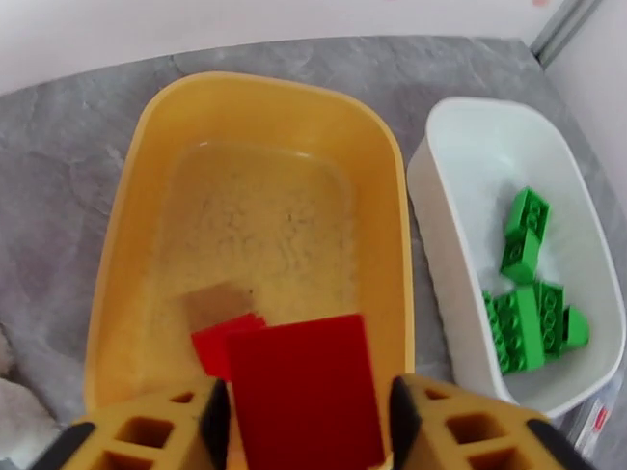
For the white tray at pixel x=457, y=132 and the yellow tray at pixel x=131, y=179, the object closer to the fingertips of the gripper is the yellow tray.
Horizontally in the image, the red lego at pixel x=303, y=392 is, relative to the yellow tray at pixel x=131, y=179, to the right.
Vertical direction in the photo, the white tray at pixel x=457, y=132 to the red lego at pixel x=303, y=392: down.
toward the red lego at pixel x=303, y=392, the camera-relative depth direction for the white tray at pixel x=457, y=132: closer
